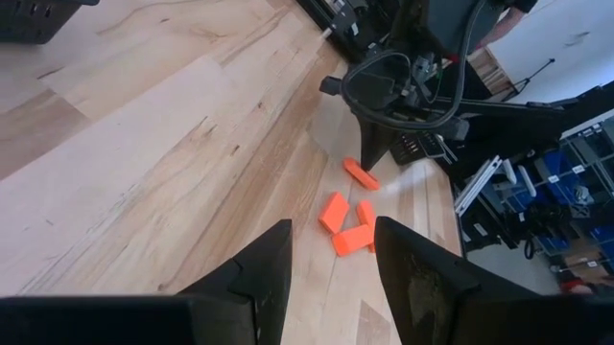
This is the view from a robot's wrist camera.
Which way must you shift to be aligned with the black slotted basket near column 33, row 18: left or right?
left
Along the approach axis only, how far from the fingertips to the black slotted basket near column 33, row 18?
about 9.4 cm
